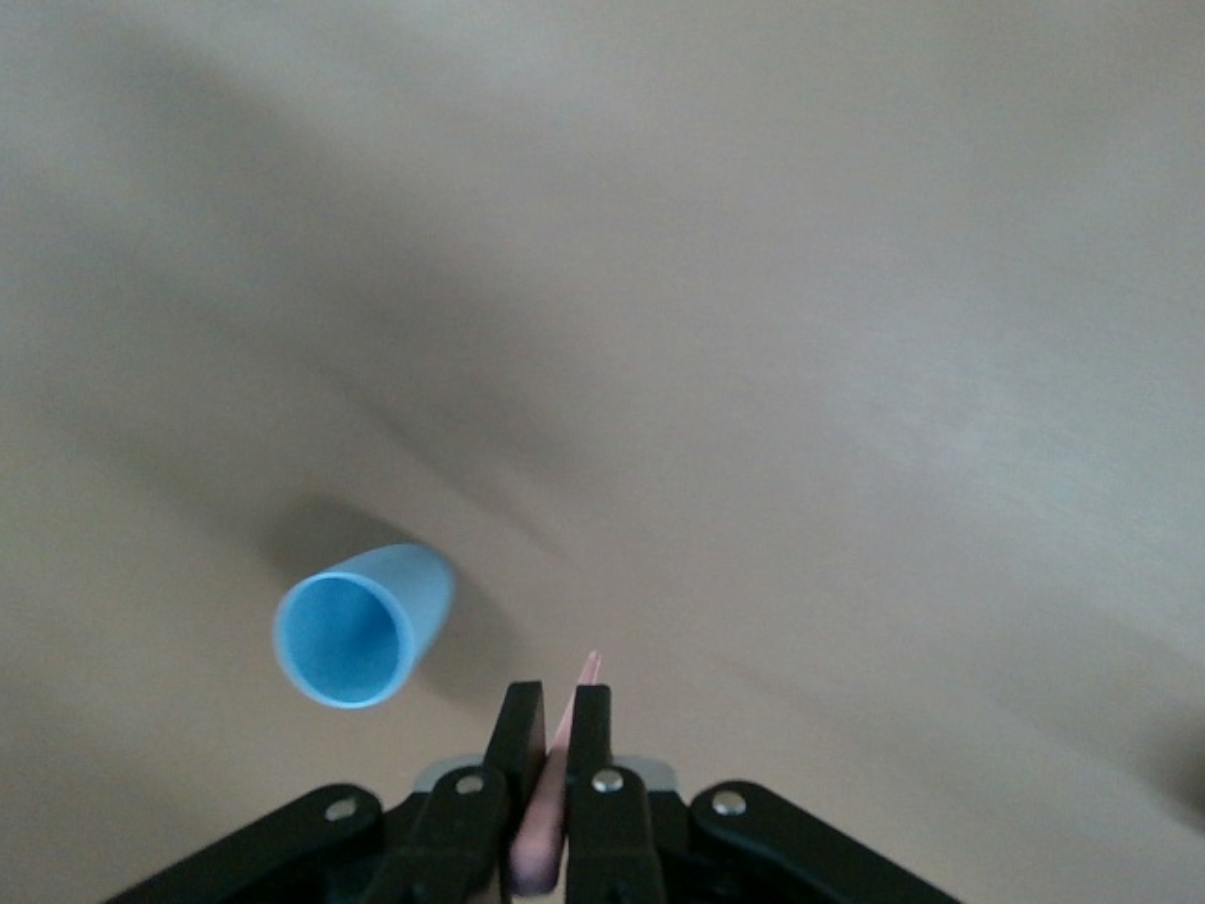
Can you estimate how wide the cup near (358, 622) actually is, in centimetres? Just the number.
7.6
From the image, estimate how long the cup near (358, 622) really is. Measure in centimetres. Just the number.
11.5
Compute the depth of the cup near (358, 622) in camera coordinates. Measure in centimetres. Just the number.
47.1
